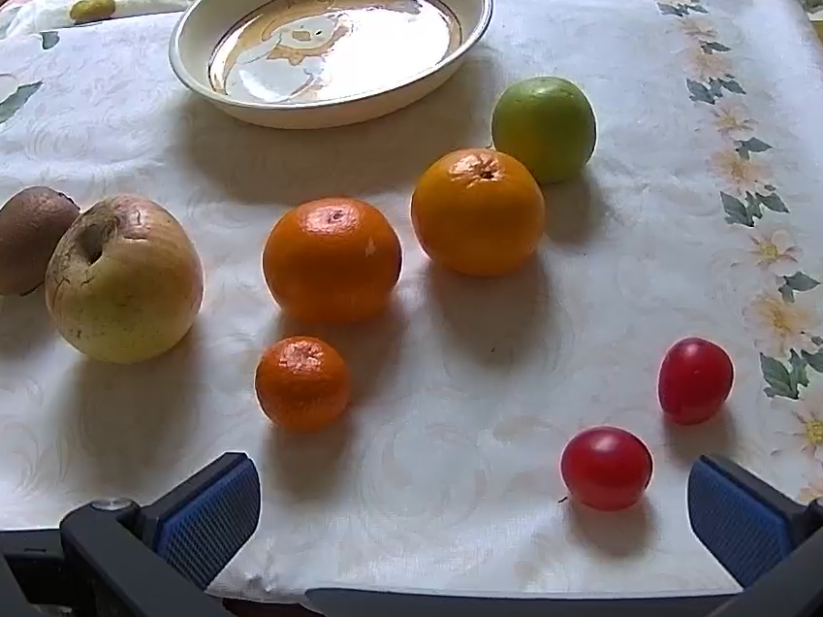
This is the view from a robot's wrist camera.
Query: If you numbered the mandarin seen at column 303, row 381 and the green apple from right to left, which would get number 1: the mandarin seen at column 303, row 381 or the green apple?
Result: The green apple.
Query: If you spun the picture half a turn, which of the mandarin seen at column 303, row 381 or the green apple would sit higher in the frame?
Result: The mandarin.
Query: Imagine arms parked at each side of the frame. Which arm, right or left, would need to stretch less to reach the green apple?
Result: Right.
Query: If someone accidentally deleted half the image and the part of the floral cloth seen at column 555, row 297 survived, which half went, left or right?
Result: Left.
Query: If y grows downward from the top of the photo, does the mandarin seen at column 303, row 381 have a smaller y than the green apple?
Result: No.
